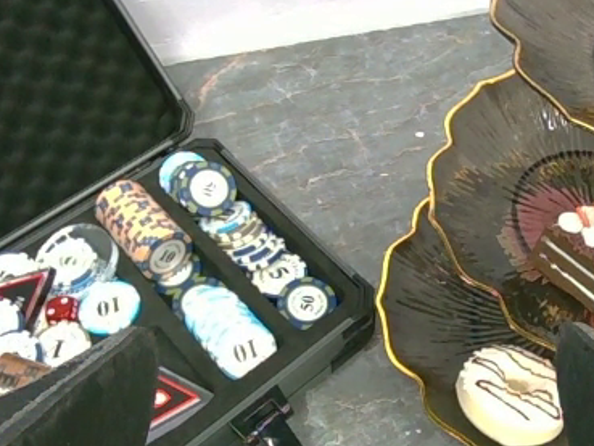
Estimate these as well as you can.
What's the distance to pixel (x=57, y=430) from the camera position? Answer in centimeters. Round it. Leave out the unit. 10
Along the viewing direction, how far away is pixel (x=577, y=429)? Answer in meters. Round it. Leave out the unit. 0.13
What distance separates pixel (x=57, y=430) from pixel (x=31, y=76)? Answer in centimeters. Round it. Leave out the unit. 49
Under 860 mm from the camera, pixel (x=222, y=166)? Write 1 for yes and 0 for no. 1
